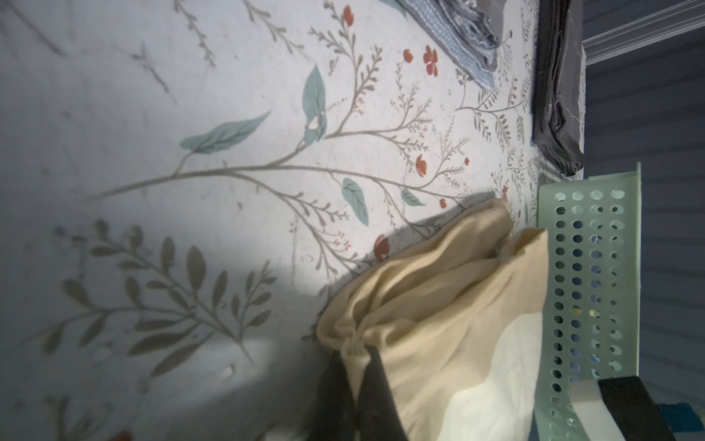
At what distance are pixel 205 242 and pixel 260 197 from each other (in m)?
0.021

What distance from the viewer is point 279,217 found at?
0.286 feet

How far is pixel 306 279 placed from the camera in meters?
0.094

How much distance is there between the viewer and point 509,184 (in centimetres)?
23.8

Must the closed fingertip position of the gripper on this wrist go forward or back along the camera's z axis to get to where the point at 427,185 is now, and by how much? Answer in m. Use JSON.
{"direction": "forward", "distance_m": 0.052}

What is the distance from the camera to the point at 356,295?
10.5cm

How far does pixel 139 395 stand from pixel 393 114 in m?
0.135

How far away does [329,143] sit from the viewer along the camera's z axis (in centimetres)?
10.0

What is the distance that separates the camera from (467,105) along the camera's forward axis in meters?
0.179

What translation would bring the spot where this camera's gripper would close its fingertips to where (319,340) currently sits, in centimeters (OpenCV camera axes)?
(-1.3, -0.6, 0.1)

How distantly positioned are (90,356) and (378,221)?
0.331 feet

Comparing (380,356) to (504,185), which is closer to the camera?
(380,356)

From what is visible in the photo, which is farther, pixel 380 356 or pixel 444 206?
pixel 444 206

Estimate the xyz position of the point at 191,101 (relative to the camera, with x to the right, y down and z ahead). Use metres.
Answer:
(-0.045, -0.031, 0.069)

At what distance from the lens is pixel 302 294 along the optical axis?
9.3cm

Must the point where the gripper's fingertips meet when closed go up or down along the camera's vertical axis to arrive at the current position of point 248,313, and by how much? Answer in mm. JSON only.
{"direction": "up", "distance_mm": 22}

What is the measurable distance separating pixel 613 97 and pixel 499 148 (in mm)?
582

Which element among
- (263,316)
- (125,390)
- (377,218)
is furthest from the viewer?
(377,218)

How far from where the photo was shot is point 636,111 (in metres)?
0.518

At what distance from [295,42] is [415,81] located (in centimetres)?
7.4

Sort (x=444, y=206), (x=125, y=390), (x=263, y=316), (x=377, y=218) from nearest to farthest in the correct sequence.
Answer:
(x=125, y=390)
(x=263, y=316)
(x=377, y=218)
(x=444, y=206)

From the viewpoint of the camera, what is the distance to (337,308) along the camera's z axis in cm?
10.1

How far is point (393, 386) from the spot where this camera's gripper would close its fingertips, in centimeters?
2.7

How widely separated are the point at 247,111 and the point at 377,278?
81 millimetres

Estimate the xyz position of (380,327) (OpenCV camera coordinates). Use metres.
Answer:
(0.012, 0.042, 0.104)

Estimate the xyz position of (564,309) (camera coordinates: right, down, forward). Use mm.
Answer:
(241, 95, 279)

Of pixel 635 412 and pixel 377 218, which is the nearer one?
pixel 377 218
